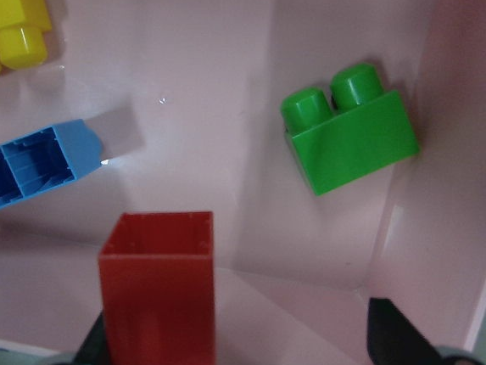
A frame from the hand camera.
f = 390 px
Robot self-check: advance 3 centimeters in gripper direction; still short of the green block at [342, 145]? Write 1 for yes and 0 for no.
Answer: 1
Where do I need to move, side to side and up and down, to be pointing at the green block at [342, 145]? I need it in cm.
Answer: 5.9 centimeters to the right, 6.5 centimeters up
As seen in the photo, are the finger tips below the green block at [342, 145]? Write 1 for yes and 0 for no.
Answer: 1
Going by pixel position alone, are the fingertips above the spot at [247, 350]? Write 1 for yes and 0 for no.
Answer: 1
